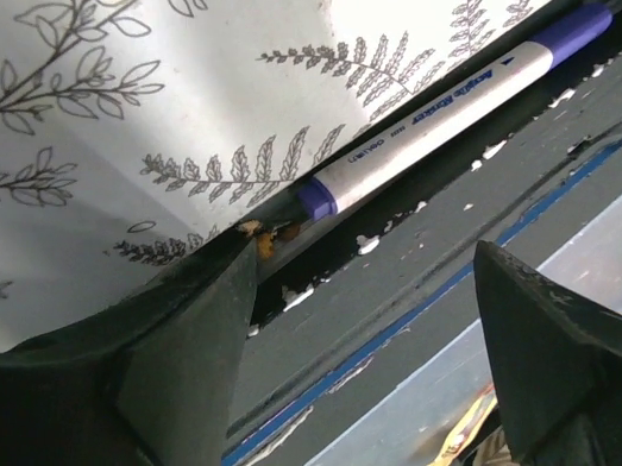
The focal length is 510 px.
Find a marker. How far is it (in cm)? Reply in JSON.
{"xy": [349, 180], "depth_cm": 14.1}
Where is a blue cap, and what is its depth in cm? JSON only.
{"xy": [314, 195], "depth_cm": 14.0}
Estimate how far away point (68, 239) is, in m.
0.09
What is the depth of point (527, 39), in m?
0.16
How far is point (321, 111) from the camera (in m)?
0.11
